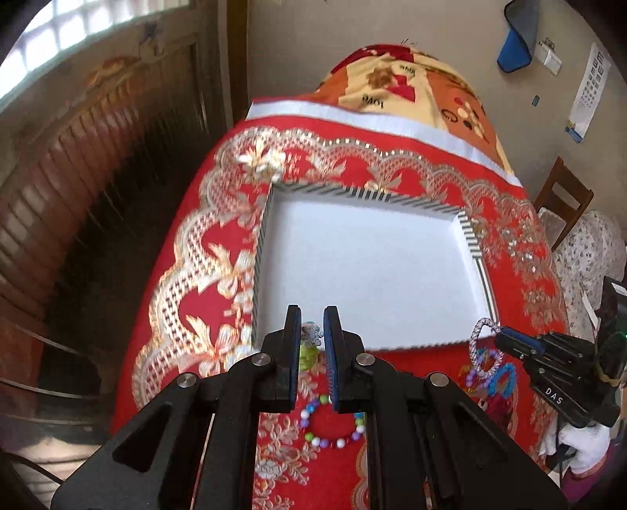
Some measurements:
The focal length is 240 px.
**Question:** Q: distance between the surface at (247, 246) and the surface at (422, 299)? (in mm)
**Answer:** 251mm.

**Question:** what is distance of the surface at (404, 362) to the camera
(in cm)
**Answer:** 26.2cm.

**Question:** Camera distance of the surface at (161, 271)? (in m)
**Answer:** 0.285m.

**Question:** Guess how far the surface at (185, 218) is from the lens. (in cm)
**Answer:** 33.1cm.

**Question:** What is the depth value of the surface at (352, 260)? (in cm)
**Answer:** 32.4cm.

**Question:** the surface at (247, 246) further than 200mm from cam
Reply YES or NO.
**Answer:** YES.

